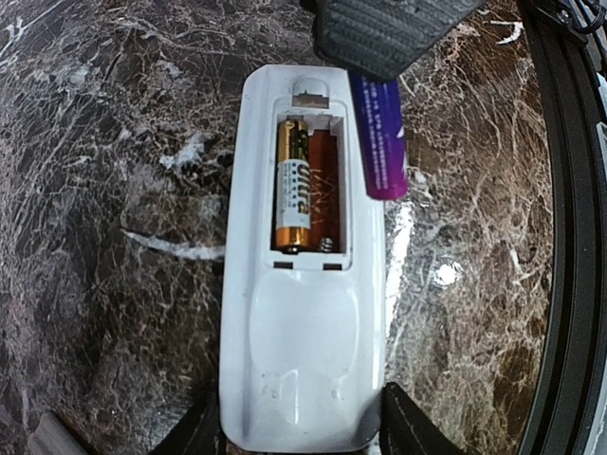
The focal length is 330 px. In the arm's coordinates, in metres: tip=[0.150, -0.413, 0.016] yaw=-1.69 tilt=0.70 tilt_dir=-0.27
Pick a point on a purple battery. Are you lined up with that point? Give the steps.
Purple battery: pixel (376, 100)
Where the gripper would land if lowered straight down: (303, 401)
Offset right in the image ≈ 0.008 m
Offset up in the image ≈ 0.067 m
Image right, in the arm's axes = (cos(yaw), sin(yaw)) = (cos(-1.69), sin(-1.69)) = (-0.119, -0.993)
Image up, in the arm's axes = (-sin(yaw), cos(yaw)) = (0.993, -0.119)
Move = offset right × image right + offset up × image up = 0.008 × (-0.119, -0.993) + 0.067 × (0.993, -0.119) = (0.066, -0.016) m
Target = tip + move = (0.150, -0.413) + (0.066, -0.016) = (0.216, -0.429) m
Length of the move = √(0.066² + (-0.016)²) = 0.068 m
Lined up (within 0.02 m)? 0.068 ≥ 0.02, so no
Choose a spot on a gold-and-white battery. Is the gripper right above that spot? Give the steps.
Gold-and-white battery: pixel (291, 236)
Where the gripper would land if lowered straight down: (303, 401)
Offset right in the image ≈ -0.005 m
Offset up in the image ≈ 0.050 m
Image right, in the arm's axes = (cos(yaw), sin(yaw)) = (cos(-1.69), sin(-1.69)) = (-0.119, -0.993)
Image up, in the arm's axes = (-sin(yaw), cos(yaw)) = (0.993, -0.119)
Move = offset right × image right + offset up × image up = -0.005 × (-0.119, -0.993) + 0.050 × (0.993, -0.119) = (0.050, -0.001) m
Target = tip + move = (0.150, -0.413) + (0.050, -0.001) = (0.200, -0.414) m
Length of the move = √(0.050² + (-0.001)²) = 0.050 m
Lined up (within 0.02 m)? 0.050 ≥ 0.02, so no
